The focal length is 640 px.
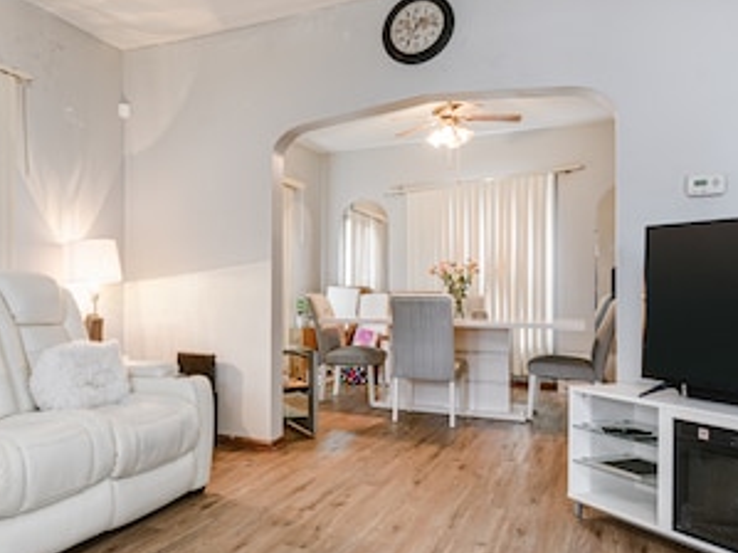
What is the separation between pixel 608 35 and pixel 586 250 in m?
3.82

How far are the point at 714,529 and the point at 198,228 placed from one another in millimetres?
3125

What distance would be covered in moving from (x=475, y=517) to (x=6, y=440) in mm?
2064

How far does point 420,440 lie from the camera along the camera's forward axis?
14.8ft

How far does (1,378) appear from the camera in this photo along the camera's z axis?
2.53 meters

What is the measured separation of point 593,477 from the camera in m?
3.12

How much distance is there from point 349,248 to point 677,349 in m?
5.17

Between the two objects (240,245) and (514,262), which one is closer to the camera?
(240,245)

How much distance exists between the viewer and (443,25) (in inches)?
146

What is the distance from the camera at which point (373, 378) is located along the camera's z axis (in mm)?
6217

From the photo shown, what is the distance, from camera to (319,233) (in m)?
7.69

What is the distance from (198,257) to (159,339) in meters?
0.66

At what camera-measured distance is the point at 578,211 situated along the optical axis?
708 centimetres

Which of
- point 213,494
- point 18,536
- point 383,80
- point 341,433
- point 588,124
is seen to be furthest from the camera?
point 588,124

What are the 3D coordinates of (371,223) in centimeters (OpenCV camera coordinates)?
(-6, -63, 794)

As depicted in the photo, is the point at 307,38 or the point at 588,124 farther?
the point at 588,124

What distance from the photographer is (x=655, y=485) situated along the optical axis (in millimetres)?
2881

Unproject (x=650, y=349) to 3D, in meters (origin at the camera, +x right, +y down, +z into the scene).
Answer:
(1.16, 0.33, 3.06)

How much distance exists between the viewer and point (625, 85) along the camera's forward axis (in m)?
3.43

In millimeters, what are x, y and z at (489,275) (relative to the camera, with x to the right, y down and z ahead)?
(1214, 7, 7412)

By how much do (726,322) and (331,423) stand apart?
2.84 metres

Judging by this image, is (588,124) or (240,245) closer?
(240,245)

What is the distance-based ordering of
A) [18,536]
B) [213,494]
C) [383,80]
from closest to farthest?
[18,536], [213,494], [383,80]
